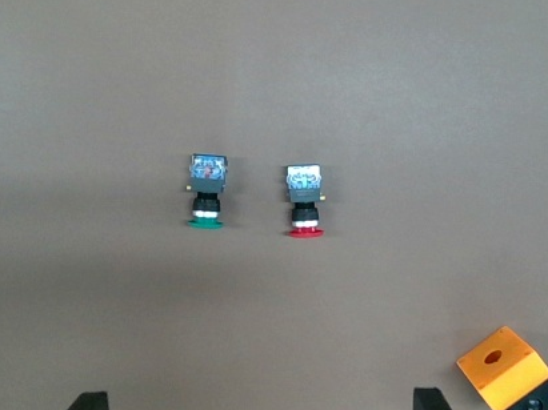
The green-capped button at column 206, row 192 lies at roughly 550 millimetres from the camera.
The orange block at column 511, row 378 has a depth from the camera of 518 millimetres.
Seen from the camera, the spot at column 202, row 384 lies at a depth of 607 millimetres.
From the lens, the spot at column 162, row 222 is about 582 millimetres away.
The red-capped button at column 304, row 200 sits 547 millimetres from the camera.
From where the picture was taken, the spot at column 298, row 356 is about 599 millimetres away.
In this image, the depth of the spot at column 38, row 45 is roughly 559 millimetres.
